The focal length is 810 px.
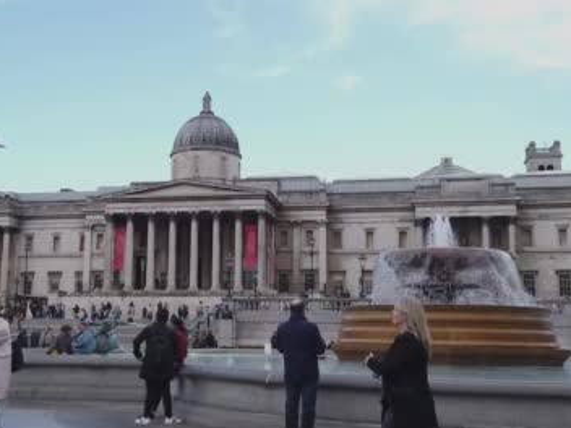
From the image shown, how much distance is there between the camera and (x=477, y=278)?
17732mm

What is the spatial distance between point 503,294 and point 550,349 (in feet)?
6.28

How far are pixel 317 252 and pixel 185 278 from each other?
41.7ft

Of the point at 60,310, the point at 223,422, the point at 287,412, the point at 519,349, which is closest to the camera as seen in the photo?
the point at 287,412

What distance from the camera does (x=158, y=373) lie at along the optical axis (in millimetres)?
13053

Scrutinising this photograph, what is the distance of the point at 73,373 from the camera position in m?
16.9

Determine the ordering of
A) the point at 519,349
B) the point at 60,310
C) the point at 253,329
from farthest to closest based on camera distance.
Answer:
1. the point at 60,310
2. the point at 253,329
3. the point at 519,349

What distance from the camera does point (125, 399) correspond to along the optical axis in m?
16.7

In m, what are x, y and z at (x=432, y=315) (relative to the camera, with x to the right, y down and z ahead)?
(2.79, 1.94, 15.63)

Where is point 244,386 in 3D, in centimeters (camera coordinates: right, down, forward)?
(-64, 266, 1235)

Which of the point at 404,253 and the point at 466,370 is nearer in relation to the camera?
the point at 466,370

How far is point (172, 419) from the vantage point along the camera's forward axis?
13217 millimetres

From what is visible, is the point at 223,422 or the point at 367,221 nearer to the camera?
the point at 223,422

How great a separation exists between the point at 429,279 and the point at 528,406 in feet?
25.6

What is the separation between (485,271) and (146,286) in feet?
185

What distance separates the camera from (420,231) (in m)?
75.8

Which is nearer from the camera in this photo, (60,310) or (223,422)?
(223,422)

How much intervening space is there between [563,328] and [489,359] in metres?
31.0

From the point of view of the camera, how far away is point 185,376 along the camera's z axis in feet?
45.0

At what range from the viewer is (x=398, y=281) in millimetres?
18078

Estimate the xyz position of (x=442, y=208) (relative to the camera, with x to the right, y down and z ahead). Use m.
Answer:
(14.17, -0.50, 74.59)

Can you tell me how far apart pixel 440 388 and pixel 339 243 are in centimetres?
6832

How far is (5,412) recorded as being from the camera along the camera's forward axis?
46.1 feet
